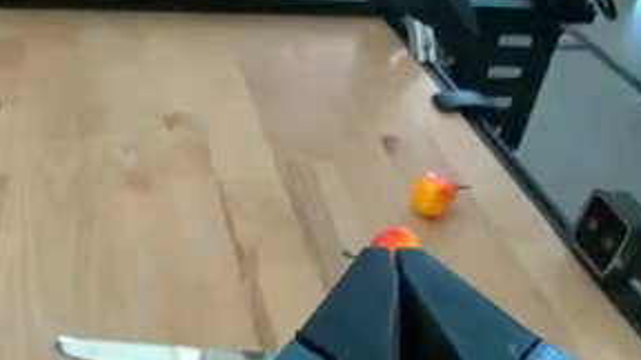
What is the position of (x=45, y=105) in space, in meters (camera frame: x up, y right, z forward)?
(0.059, -0.217, 0.567)

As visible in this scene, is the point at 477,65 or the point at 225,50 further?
the point at 477,65

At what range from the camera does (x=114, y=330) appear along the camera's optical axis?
1.276 ft

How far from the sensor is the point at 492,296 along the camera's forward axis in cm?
45.1

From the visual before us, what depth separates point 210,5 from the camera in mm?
760

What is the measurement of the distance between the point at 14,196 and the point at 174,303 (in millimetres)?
144

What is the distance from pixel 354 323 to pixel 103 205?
1.386ft

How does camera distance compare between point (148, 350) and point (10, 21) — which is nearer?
point (148, 350)

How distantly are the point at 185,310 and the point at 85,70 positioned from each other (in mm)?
302

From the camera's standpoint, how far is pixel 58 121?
21.71 inches

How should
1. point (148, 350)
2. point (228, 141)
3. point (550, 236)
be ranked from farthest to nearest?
point (228, 141)
point (550, 236)
point (148, 350)

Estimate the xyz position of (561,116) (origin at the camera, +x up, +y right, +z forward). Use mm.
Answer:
(230, 870, 2585)

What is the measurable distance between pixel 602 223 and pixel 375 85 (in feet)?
0.874

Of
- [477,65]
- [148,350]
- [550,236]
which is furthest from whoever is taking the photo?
[477,65]

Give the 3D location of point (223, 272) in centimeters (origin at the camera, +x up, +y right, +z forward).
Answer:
(-5.5, -5.8, 43.6)

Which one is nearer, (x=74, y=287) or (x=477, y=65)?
(x=74, y=287)

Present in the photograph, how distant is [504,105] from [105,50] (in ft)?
1.646

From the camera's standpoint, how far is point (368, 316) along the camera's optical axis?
0.266 feet

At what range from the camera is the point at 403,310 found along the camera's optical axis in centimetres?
8.8

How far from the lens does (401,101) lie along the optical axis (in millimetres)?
651

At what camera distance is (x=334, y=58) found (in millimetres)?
709

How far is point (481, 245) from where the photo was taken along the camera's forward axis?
49.3cm

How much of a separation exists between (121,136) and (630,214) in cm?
36.3
